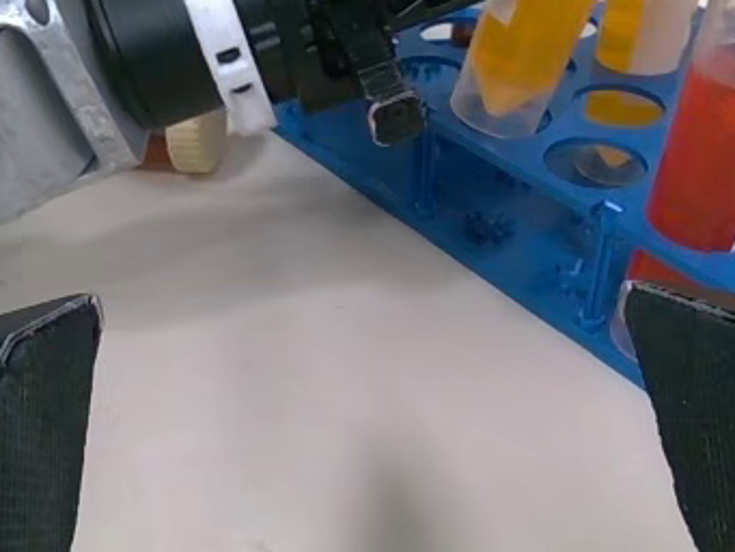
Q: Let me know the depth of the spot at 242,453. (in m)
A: 0.211 meters
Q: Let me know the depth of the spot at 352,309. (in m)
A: 0.255 meters
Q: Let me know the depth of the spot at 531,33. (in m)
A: 0.228 meters
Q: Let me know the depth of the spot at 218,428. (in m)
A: 0.217 meters
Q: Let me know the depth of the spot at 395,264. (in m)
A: 0.274 meters
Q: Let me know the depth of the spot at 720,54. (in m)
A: 0.177 meters
